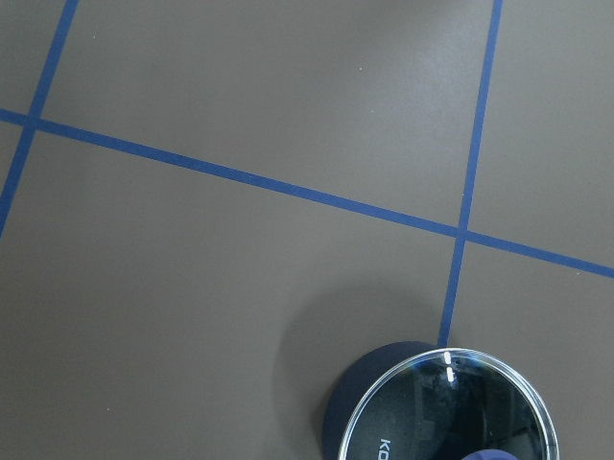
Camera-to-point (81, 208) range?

approx. 37.8 cm

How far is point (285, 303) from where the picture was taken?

approx. 39.9 cm

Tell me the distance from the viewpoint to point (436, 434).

approx. 40.0 cm

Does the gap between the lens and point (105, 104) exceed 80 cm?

no

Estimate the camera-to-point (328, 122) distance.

approx. 42.2 cm

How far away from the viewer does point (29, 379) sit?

approx. 35.8 cm

